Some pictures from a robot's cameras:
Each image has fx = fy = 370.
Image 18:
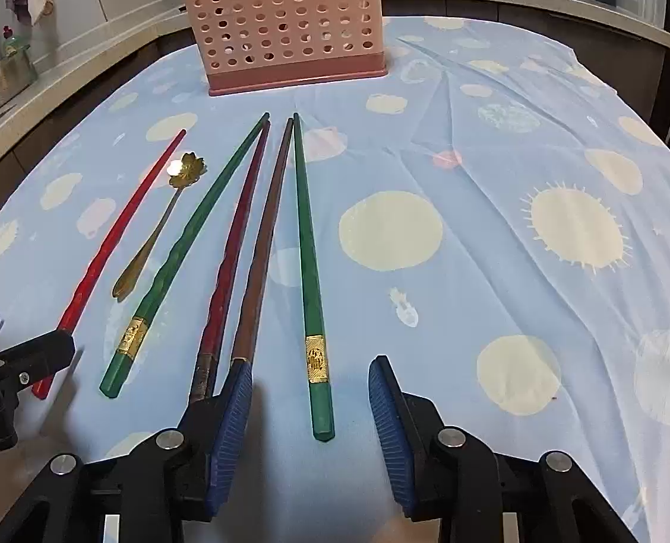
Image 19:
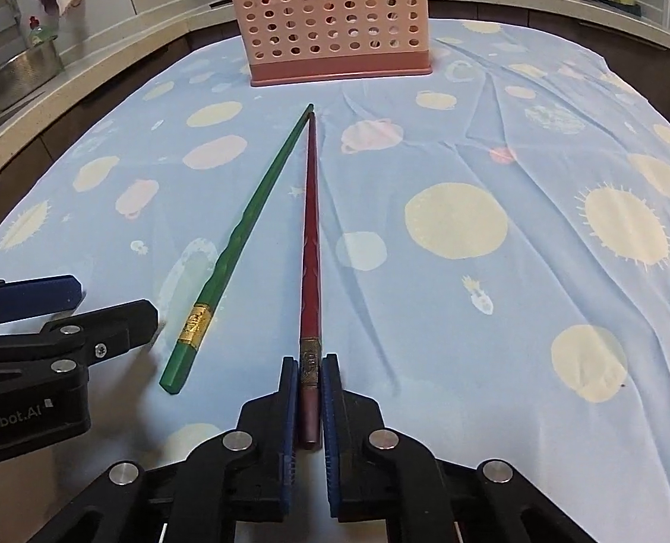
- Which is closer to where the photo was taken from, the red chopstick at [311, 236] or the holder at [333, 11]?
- The red chopstick
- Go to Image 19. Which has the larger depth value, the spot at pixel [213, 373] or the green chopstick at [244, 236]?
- The green chopstick at [244, 236]
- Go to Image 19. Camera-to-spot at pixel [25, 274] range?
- 19.3 cm
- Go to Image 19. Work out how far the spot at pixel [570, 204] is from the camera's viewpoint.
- 17.3 cm
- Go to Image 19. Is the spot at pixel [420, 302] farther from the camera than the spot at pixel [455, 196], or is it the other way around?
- The spot at pixel [455, 196]
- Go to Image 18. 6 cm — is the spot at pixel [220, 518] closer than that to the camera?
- No
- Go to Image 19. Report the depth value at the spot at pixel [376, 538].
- 8.8 cm
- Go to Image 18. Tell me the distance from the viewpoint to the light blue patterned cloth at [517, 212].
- 18.1 cm
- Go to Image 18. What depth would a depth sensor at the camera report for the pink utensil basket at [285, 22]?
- 28.0 cm
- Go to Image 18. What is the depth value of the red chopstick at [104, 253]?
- 19.4 cm
